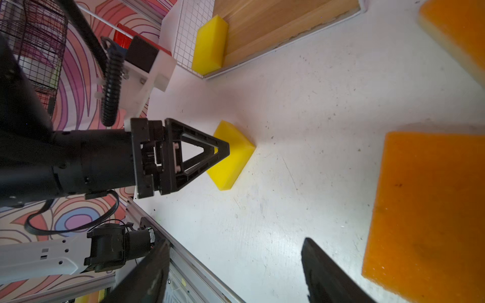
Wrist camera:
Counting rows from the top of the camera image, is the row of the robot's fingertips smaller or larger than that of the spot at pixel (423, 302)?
The row number is smaller for the robot's fingertips.
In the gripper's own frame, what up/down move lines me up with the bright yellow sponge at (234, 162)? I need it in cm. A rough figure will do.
The up/down offset of the bright yellow sponge at (234, 162) from the tool axis, in the tool frame, is 4 cm down.
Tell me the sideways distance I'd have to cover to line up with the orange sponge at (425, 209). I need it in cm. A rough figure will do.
The lateral offset of the orange sponge at (425, 209) from the gripper fingertips is 14 cm to the right.
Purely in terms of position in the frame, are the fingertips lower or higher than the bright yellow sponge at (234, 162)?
The fingertips are lower in the frame.
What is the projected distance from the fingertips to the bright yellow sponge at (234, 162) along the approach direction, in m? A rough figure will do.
The bright yellow sponge at (234, 162) lies ahead of the gripper tips, along the gripper axis, by 0.16 m.
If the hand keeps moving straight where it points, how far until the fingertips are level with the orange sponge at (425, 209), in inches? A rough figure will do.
Depth-wise, along the approach, the orange sponge at (425, 209) lies in front of the fingers by 1 in.
